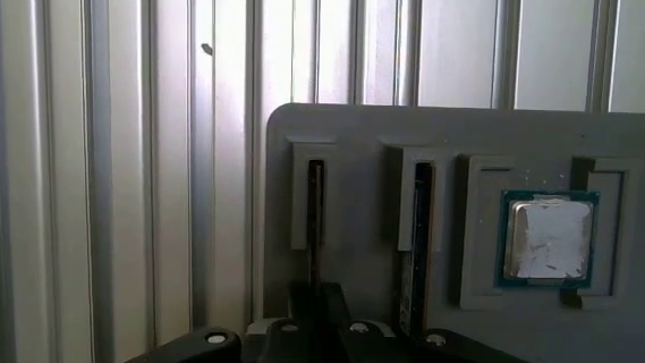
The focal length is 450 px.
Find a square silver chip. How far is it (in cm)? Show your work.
Pixel: (550, 226)
Edges: (507, 235), (590, 242)
Apparent size = √((590 − 507)² + (242 − 235)²) = 83 px
True size ≈ 3.1 cm
Depth = focal length × true size / apparent size = 450 × 3.1 / 83 = 16.8 cm
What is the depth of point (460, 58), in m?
0.174
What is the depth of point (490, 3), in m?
0.173
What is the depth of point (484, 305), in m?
0.167
